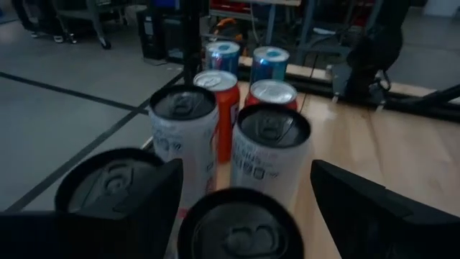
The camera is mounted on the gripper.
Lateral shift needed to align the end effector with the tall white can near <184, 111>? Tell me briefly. About 4.6 centimeters left, I think.
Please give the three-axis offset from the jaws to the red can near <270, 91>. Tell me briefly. Should be 3.5 centimeters right, 0.7 centimeters up and 17.7 centimeters forward.
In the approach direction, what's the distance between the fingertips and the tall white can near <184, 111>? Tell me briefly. Around 7.3 centimeters to go.
